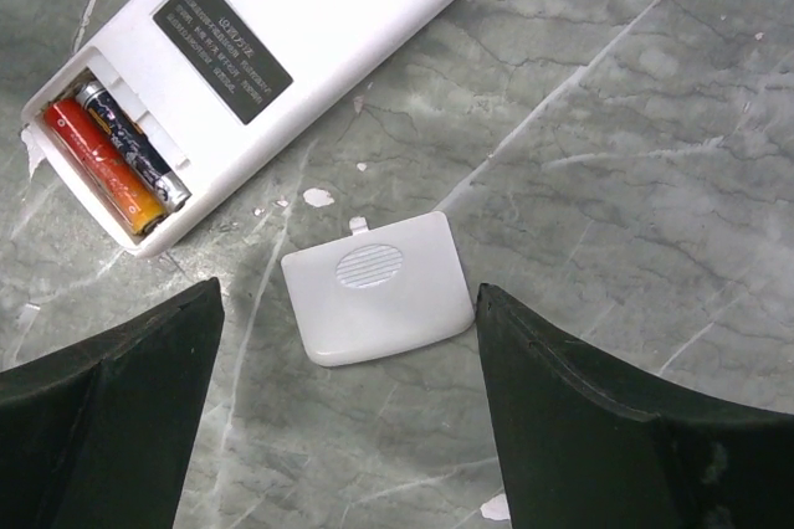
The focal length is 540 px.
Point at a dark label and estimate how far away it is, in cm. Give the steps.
Pixel: (216, 41)
Edge pixels: (197, 69), (246, 26)
Apparent span = sqrt((246 - 197)**2 + (69 - 26)**2) = 65 px
True span ~ 1.6 cm
Depth = focal length * true span / apparent span = 540 * 1.6 / 65 = 13.3 cm
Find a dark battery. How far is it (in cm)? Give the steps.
Pixel: (96, 99)
Edge pixels: (84, 84), (182, 204)
Apparent span = sqrt((182 - 84)**2 + (204 - 84)**2) = 155 px
True span ~ 4.2 cm
Depth = focal length * true span / apparent span = 540 * 4.2 / 155 = 14.6 cm
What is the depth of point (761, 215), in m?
0.143
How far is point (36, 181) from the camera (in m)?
0.164
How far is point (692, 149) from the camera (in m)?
0.143
